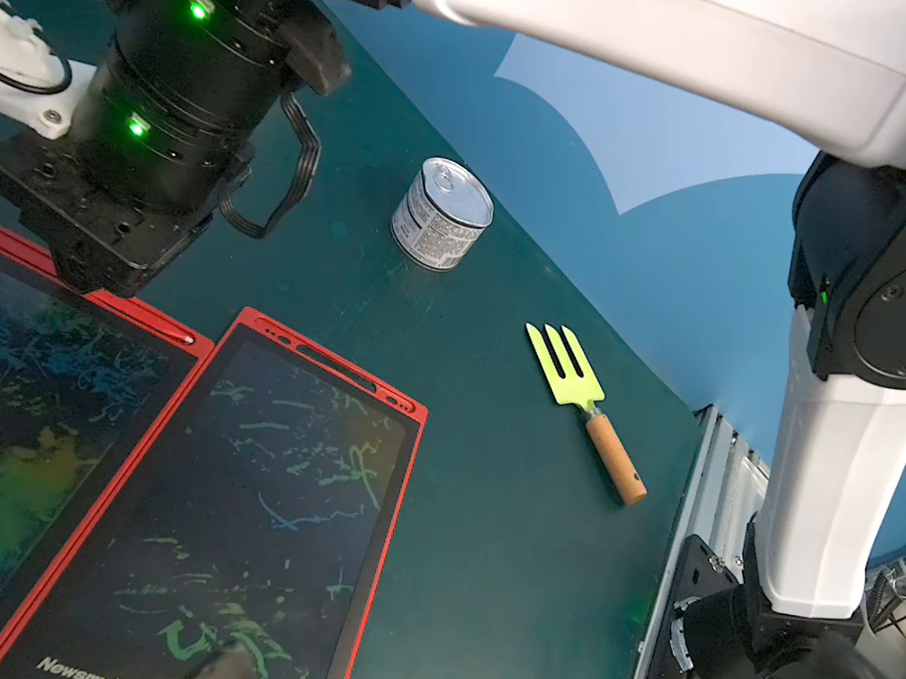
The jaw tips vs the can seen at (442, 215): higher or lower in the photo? lower
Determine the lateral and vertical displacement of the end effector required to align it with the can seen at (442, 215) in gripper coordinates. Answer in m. 0.074m left and 0.035m down
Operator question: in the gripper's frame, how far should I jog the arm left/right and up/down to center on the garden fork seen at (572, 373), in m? 0.038m right and 0.184m down
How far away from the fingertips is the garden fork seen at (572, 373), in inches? approximately 17.3in
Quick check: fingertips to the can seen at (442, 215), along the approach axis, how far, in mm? approximately 384mm
